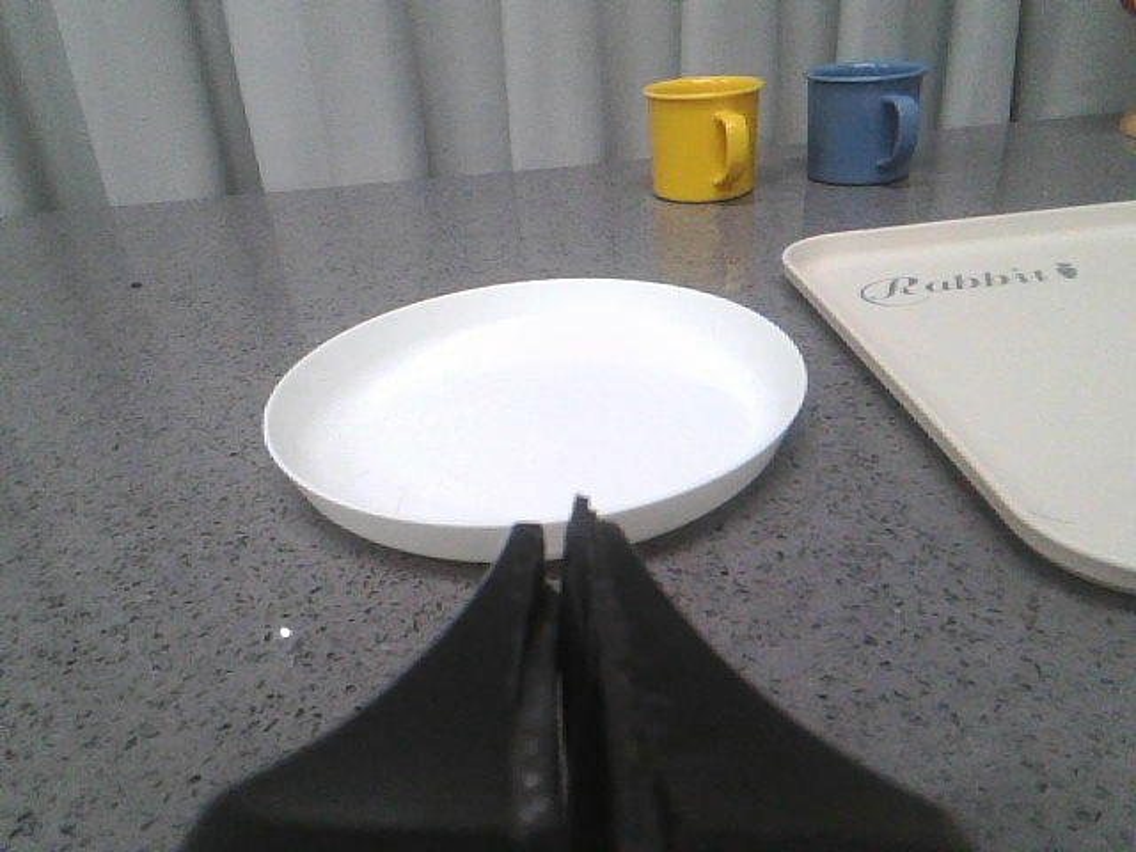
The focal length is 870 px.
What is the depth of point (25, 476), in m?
0.312
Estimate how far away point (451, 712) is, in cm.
7.2
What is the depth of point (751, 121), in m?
0.552
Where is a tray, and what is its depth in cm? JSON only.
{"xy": [458, 416], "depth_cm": 32.5}
